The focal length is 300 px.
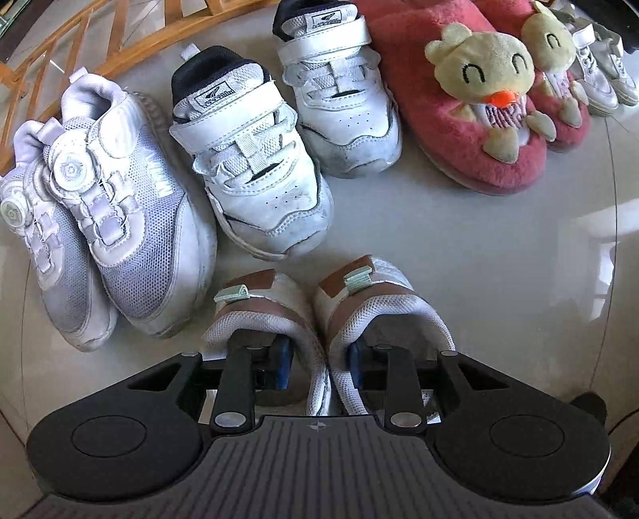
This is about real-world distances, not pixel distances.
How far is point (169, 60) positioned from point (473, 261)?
345 millimetres

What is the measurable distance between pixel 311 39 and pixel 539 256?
235 mm

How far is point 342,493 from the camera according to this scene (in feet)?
0.14

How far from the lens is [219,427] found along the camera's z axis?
58mm

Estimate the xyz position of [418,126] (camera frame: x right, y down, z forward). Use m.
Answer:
(0.070, -0.096, 0.187)

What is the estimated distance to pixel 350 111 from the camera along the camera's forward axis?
177mm

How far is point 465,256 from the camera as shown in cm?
20.3

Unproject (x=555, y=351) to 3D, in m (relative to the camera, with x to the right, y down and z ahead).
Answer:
(0.207, 0.077, 0.193)

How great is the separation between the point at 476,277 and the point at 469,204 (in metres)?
0.06

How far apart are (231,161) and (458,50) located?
0.504 ft

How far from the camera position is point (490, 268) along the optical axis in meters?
0.20

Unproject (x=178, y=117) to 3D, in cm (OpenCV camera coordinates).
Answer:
(-8.2, -8.5, 14.6)

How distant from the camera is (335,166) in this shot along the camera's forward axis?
192 millimetres

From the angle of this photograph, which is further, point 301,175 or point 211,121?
point 301,175

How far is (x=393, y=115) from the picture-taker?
188 mm

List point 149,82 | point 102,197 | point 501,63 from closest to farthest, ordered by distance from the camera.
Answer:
point 501,63, point 102,197, point 149,82

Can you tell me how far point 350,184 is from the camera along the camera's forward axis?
0.706 feet

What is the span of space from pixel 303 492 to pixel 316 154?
190mm

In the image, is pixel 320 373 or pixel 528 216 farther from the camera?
pixel 528 216

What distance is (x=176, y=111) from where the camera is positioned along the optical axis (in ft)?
0.47

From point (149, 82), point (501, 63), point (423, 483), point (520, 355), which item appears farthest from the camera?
point (149, 82)

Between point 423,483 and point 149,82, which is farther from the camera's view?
point 149,82

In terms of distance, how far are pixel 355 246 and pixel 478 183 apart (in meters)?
0.10
